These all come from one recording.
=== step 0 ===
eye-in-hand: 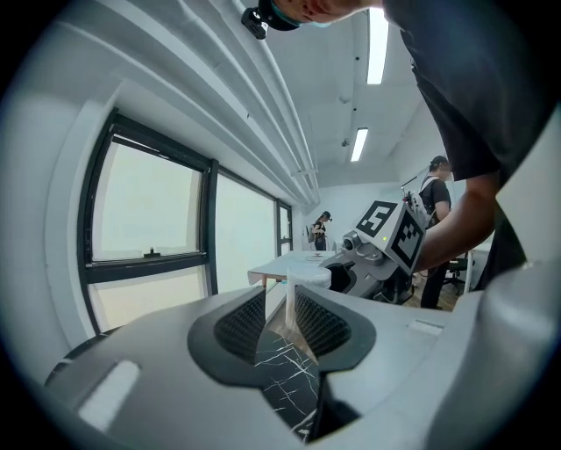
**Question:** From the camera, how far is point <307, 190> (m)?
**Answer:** 3.07

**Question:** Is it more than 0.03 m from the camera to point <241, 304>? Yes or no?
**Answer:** yes

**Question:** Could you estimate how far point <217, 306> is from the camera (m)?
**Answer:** 0.07

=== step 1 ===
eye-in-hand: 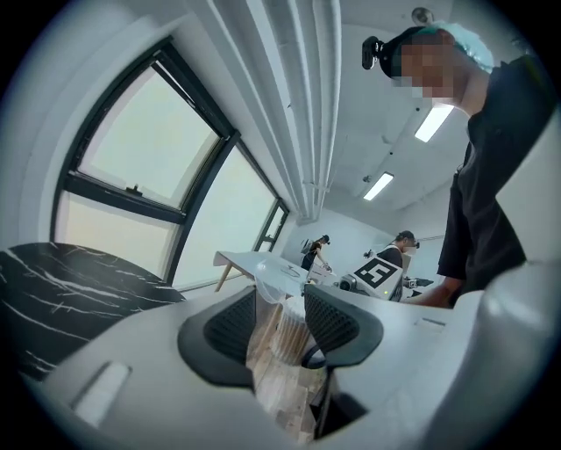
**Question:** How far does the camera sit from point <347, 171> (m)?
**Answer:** 3.22

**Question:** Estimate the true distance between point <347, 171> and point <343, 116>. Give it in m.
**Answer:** 1.67

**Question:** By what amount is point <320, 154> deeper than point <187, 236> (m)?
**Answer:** 0.32

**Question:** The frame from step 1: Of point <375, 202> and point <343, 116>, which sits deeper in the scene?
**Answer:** point <375, 202>

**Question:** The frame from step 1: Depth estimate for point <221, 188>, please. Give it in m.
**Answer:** 1.29

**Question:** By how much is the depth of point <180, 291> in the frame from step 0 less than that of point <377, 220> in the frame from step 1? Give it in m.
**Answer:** 3.15

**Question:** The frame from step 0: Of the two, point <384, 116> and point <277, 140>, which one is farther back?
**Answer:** point <384, 116>

